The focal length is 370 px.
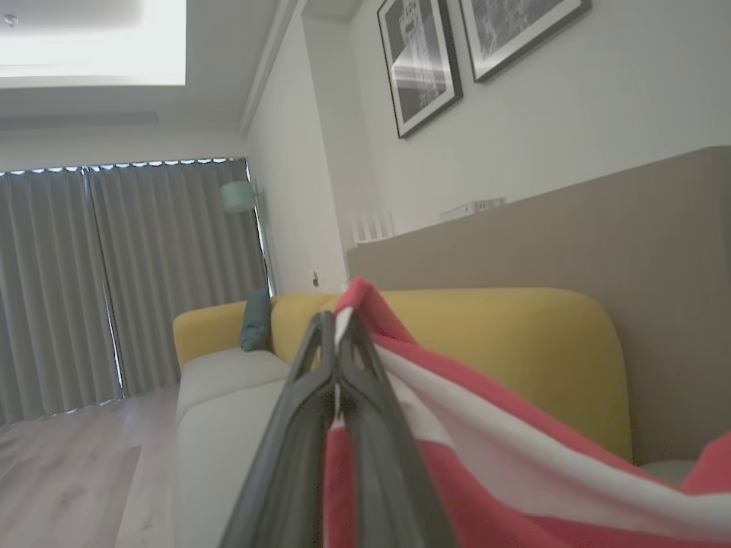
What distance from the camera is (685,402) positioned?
28.20 inches

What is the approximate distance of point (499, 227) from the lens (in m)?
1.062

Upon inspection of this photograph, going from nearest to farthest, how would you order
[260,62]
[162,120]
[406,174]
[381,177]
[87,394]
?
[406,174], [381,177], [260,62], [87,394], [162,120]

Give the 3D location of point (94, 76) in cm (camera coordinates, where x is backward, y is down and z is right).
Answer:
(-245.9, -140.1, -190.7)

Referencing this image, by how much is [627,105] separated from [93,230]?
371.7 centimetres

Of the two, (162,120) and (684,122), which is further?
(162,120)

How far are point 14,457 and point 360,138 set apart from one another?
283.7cm

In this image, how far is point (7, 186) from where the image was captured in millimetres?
2817

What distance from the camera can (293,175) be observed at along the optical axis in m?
2.521

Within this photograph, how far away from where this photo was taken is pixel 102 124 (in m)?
3.059

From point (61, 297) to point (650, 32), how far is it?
392.9 centimetres

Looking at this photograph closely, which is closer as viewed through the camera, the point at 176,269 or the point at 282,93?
the point at 282,93

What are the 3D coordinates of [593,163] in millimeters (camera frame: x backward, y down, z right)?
(-1099, -312, 640)

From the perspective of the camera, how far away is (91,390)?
2.975 m

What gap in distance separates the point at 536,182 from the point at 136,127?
3.487 m

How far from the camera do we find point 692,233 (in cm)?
68.2

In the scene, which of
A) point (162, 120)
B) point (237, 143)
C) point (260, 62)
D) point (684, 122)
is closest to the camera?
point (684, 122)

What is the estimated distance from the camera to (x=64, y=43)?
222.0cm

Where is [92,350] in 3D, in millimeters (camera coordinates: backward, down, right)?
(-3006, 668, -2391)

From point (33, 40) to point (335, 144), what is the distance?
2069mm

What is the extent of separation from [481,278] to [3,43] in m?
3.126

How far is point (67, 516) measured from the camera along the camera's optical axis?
1302 millimetres

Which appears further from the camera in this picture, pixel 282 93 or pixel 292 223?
pixel 292 223
